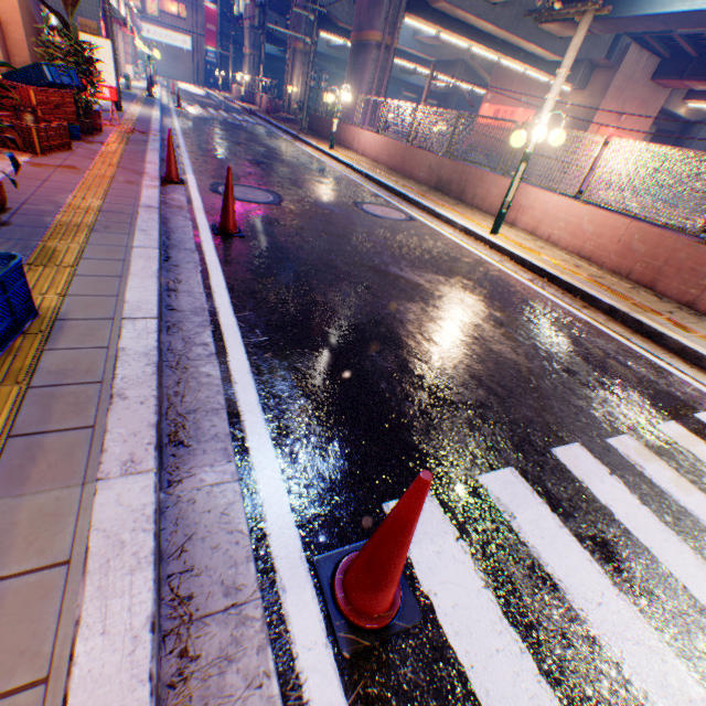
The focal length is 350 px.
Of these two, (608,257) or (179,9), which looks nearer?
(608,257)

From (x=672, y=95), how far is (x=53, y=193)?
39.8 metres

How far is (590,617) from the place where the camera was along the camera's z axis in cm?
174

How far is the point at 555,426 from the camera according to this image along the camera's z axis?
2963 mm

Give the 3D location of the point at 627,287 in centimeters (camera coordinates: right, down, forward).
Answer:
(521, -125, 671)

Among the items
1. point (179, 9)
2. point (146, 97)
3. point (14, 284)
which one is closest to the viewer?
point (14, 284)

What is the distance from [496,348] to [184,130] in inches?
541

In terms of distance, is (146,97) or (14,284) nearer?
(14,284)

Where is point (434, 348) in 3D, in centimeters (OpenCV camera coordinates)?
(83, -5, 360)

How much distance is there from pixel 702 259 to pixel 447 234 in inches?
175

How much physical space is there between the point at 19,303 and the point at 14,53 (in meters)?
7.25

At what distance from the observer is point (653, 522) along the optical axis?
2334 mm

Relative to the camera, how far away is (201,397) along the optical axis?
2.34 meters

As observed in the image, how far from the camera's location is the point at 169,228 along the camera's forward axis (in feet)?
15.2

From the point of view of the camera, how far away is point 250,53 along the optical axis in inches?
1719

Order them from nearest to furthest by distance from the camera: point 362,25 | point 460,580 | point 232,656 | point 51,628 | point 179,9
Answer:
1. point 51,628
2. point 232,656
3. point 460,580
4. point 362,25
5. point 179,9

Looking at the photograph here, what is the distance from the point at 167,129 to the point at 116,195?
925cm

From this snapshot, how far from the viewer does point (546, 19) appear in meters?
7.66

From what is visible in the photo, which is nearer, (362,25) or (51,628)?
(51,628)

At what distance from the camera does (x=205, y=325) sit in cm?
303

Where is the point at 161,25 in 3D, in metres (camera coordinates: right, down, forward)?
(-25.64, -43.81, 47.28)

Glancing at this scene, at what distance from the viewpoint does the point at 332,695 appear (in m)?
1.30

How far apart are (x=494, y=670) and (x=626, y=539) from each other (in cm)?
130
